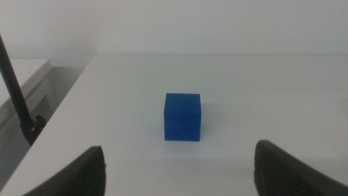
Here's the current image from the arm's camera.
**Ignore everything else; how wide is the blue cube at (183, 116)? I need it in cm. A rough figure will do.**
5

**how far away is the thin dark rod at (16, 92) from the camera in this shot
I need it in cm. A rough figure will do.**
43

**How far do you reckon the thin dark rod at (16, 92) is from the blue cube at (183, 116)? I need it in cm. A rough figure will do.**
31

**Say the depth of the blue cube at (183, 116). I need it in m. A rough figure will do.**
0.33

